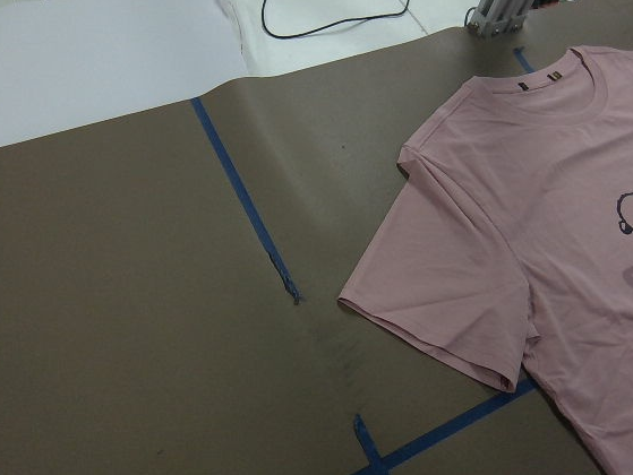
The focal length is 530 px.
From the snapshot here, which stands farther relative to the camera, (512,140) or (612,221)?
(512,140)

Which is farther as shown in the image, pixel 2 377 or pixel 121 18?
pixel 121 18

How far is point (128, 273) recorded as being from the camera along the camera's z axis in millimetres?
451

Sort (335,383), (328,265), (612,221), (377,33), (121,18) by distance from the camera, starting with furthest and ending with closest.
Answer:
(377,33) > (121,18) > (612,221) > (328,265) > (335,383)

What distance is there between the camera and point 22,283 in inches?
17.09

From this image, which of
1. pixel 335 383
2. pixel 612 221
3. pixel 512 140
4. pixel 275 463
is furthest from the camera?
pixel 512 140

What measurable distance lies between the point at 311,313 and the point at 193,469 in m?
0.153

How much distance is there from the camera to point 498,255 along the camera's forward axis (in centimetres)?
50.8

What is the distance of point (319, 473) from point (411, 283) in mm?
181

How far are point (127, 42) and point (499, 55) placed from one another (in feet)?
1.599

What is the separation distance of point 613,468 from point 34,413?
45.0 cm

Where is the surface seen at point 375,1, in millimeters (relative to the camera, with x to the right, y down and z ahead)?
(94, -378, 844)

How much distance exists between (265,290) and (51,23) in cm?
52.5

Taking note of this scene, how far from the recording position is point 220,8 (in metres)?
0.759

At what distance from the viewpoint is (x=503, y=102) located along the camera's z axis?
0.613 m

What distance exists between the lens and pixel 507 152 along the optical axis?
57.5 centimetres

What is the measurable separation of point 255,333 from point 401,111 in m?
0.302

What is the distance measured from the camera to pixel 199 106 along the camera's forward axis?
1.805ft

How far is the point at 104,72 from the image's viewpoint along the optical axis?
26.72 inches

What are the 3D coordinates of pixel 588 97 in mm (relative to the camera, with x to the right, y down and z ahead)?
(327, -169, 636)

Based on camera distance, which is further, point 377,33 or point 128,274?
point 377,33

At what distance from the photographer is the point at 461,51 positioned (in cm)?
64.8

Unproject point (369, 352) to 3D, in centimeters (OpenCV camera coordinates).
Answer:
(4.5, 9.7, 44.5)
